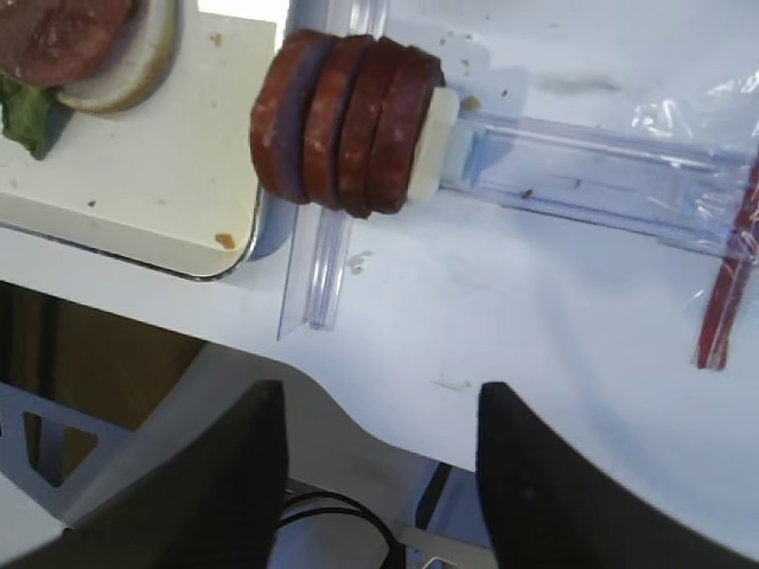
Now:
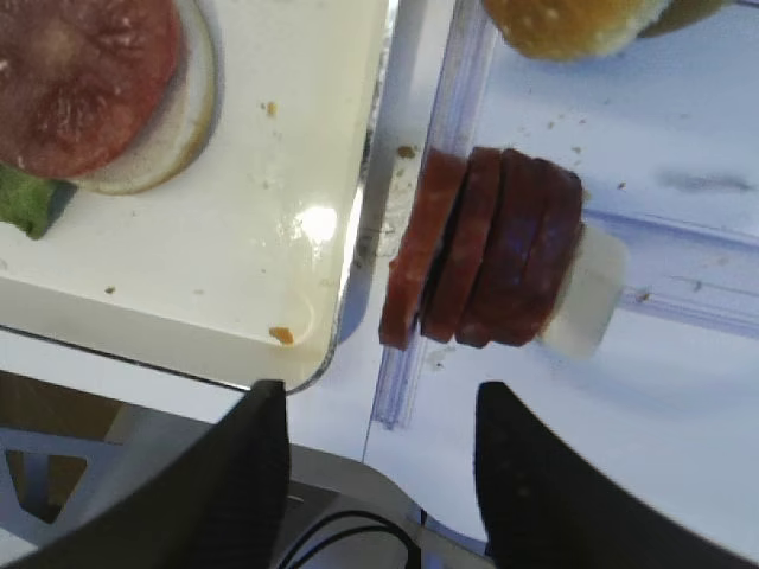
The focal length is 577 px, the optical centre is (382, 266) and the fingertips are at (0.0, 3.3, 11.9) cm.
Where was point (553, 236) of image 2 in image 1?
[403, 92]
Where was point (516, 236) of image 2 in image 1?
[370, 91]
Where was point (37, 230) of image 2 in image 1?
[38, 149]
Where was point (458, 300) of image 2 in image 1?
[321, 146]
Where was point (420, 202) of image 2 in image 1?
[283, 51]
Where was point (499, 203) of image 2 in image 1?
[360, 67]
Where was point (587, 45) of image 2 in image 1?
out of view
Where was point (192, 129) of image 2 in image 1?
[152, 51]
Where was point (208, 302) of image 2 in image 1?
[168, 212]
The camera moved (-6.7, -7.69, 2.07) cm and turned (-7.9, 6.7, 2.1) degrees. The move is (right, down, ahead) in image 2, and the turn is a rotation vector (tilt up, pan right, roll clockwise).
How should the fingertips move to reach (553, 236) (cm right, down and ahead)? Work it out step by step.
In image 1: (403, 92)
Lens distortion: small
With the camera's turn undone = (403, 92) rotated by (7.9, -6.7, -2.1) degrees = (326, 1)
Parallax in y = 1 - 236 = -235 px
Pixels from centre = 1 - 266 = -265 px
Depth = (focal length · move down - pixels from centre · move ahead) / parallax = (577 · (-7.69) - (-265) · 2.07) / (-235) = (-4437.13 - (-548.55)) / (-235) = -3888.58 / (-235) = 16.5 cm
Right of the camera = (x - centre x) · depth / focal length = (553 - 382) · 16.5 / 577 = 4.9 cm
Down from the camera = (y - centre y) · depth / focal length = (236 - 266) · 16.5 / 577 = -0.9 cm
Offset = (right, down, depth) - fingertips = (4.9, -0.9, 16.5) - (0.0, 3.3, 11.9) = (4.9, -4.2, 4.6) cm
Between the fingers? no
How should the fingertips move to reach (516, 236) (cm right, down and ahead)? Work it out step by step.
In image 1: (370, 91)
Lens distortion: small
With the camera's turn undone = (370, 91) rotated by (7.9, -6.7, -2.1) degrees = (291, -1)
Parallax in y = -1 - 236 = -237 px
Pixels from centre = -1 - 266 = -267 px
Depth = (focal length · move down - pixels from centre · move ahead) / parallax = (577 · (-7.69) - (-267) · 2.07) / (-237) = (-4437.13 - (-552.69)) / (-237) = -3884.44 / (-237) = 16.4 cm
Right of the camera = (x - centre x) · depth / focal length = (516 - 382) · 16.4 / 577 = 3.8 cm
Down from the camera = (y - centre y) · depth / focal length = (236 - 266) · 16.4 / 577 = -0.9 cm
Offset = (right, down, depth) - fingertips = (3.8, -0.9, 16.4) - (0.0, 3.3, 11.9) = (3.8, -4.2, 4.5) cm
Between the fingers? no
